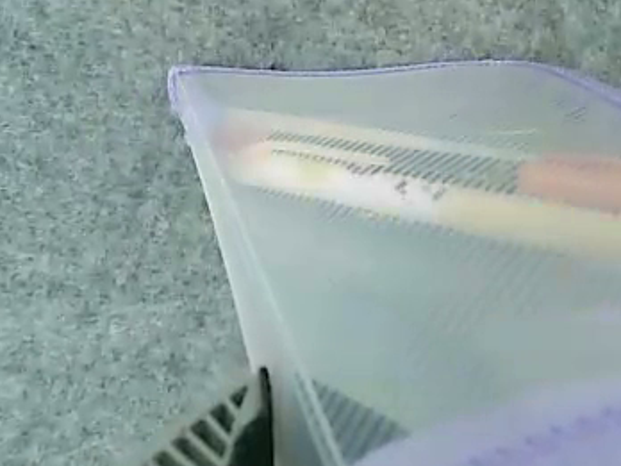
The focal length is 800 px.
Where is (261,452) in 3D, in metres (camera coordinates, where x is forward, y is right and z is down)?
(0.124, -0.008, 0.034)

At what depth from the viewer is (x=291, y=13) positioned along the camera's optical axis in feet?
0.909

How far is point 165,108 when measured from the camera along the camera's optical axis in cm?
27.0

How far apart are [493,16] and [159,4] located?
115mm

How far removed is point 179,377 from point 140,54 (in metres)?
0.107

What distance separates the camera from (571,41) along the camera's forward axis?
0.286 metres

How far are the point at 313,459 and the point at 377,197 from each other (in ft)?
0.402

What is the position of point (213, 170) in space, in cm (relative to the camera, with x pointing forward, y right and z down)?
(23.2, -2.8, -1.8)

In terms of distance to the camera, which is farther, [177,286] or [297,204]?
[177,286]

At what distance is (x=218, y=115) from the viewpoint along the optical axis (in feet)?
0.812

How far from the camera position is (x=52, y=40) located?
0.881 ft

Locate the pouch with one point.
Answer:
[521,318]

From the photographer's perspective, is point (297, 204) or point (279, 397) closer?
point (279, 397)

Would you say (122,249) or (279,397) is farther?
(122,249)

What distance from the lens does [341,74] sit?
275 millimetres

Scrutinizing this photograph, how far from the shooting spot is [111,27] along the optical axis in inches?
10.66

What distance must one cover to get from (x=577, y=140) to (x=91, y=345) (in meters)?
0.167

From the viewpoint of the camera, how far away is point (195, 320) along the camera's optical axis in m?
0.265
